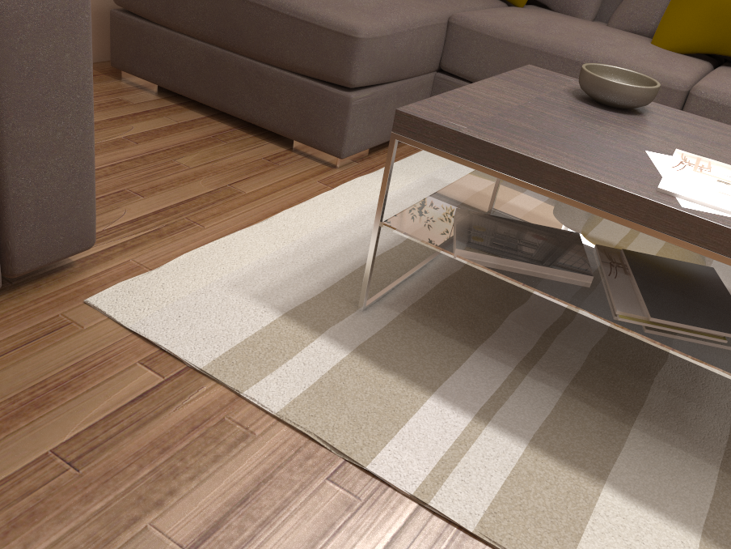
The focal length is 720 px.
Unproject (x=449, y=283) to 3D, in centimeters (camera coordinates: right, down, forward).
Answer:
(25, 3, 211)

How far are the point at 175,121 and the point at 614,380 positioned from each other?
1.98m

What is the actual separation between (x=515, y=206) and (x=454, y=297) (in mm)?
310

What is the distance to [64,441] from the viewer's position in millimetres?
1363

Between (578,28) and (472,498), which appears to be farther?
(578,28)

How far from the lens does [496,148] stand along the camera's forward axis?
1535 mm

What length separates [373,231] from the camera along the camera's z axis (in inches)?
70.4

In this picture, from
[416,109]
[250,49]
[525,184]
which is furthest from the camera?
[250,49]

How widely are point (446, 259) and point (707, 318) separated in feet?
2.73

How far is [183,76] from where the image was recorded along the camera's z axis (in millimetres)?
2974

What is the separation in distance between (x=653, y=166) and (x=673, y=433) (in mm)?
624

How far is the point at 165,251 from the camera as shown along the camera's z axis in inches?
79.4

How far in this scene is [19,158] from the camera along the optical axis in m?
1.56

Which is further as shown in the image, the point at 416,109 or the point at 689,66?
the point at 689,66

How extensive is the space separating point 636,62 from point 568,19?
0.64m

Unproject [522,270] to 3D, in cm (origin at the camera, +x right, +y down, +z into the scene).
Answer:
(37, -1, 168)

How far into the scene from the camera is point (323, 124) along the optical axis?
8.79 ft

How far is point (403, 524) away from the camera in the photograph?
1323 millimetres

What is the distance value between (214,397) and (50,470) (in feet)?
1.16

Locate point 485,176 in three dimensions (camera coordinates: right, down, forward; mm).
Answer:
(366, -300, 2179)

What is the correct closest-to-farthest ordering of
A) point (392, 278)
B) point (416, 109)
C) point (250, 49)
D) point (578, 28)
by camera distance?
point (416, 109), point (392, 278), point (250, 49), point (578, 28)

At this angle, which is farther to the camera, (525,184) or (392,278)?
(392,278)

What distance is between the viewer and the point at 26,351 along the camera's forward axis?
1.56 meters
